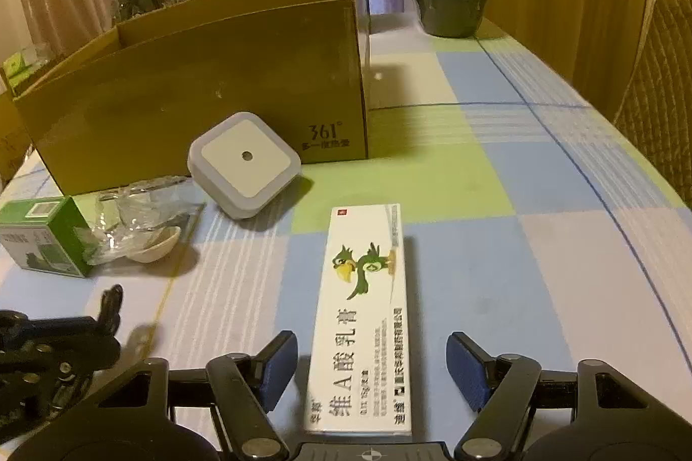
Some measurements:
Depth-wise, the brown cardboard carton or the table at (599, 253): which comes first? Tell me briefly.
The table is closest.

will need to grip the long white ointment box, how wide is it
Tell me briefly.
I'd estimate 3.6 centimeters.

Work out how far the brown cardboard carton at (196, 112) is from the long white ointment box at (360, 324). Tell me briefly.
Around 21.5 centimeters.

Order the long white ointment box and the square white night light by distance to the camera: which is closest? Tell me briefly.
The long white ointment box.

